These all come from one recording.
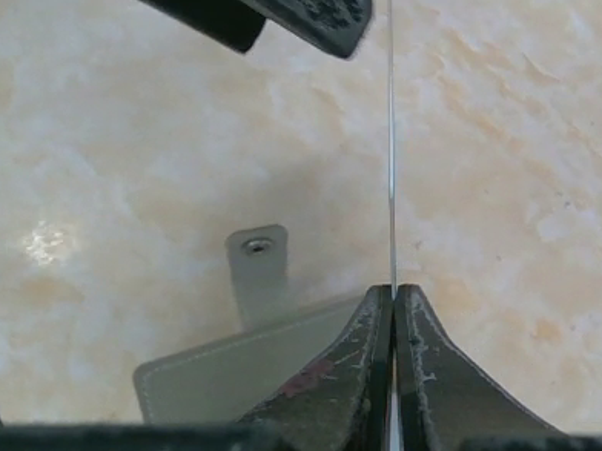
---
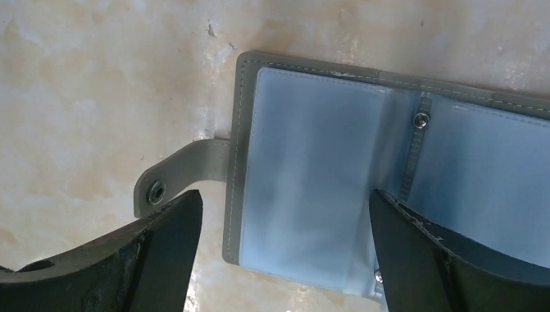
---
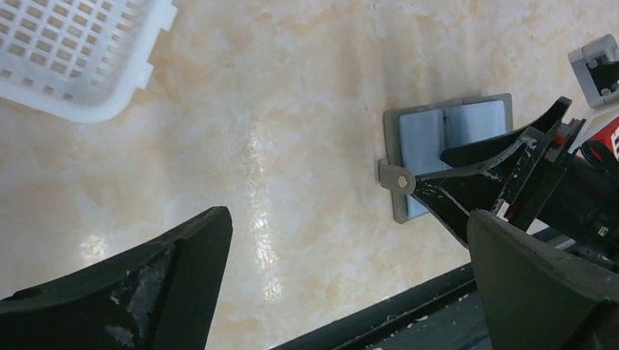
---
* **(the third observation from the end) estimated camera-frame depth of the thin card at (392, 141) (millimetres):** 325
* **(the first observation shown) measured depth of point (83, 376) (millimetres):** 264
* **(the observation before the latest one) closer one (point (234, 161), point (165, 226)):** point (165, 226)
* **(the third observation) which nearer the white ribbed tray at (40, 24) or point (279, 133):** white ribbed tray at (40, 24)
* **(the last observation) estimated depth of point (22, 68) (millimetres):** 230
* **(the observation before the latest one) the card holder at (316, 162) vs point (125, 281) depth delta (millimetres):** 63
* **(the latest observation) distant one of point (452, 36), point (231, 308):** point (452, 36)
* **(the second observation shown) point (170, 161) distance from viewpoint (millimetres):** 145
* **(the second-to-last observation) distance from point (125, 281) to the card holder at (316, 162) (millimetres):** 85
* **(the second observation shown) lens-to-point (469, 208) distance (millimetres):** 132
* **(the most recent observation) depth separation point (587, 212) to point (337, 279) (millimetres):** 85
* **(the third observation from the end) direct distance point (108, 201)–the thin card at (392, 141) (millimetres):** 132
